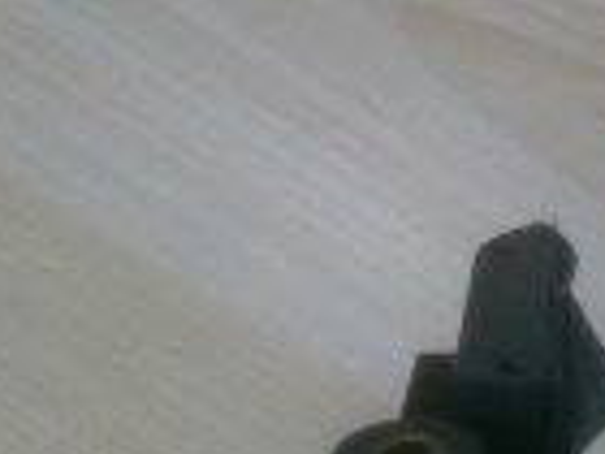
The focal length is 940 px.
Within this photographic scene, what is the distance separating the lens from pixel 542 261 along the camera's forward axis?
0.092m

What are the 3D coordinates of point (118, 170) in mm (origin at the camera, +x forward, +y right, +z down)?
(178, -31, -10)

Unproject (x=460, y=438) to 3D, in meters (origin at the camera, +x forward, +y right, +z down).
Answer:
(0.072, 0.012, 0.016)

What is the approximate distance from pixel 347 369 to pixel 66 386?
0.045 m

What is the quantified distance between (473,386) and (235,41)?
0.396 feet

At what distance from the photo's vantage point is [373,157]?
0.165m

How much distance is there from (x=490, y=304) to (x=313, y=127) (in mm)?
89

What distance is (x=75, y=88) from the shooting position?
0.188 meters

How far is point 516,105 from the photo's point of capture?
16.1 centimetres

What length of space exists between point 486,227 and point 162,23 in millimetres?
76

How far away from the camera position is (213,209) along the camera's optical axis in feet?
0.555

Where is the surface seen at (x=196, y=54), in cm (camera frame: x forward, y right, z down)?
(18.4, -1.8, -3.2)

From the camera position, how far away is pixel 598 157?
153 mm

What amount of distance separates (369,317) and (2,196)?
71 mm

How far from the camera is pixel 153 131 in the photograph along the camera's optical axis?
179 millimetres

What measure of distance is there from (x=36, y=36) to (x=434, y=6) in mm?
76

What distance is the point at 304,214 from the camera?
164 millimetres

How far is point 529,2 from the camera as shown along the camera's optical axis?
0.557ft
